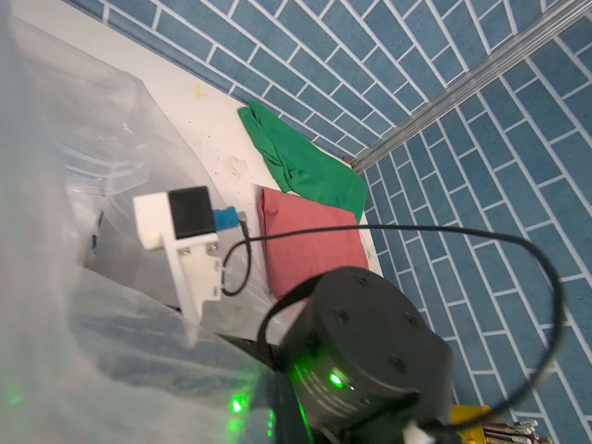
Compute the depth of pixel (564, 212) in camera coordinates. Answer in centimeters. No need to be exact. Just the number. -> 45
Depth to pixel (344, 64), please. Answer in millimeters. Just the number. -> 496
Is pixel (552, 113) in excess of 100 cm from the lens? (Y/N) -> N
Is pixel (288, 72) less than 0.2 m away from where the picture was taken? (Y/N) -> N
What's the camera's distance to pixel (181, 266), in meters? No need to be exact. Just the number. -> 0.15
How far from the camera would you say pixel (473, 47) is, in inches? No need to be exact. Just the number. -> 20
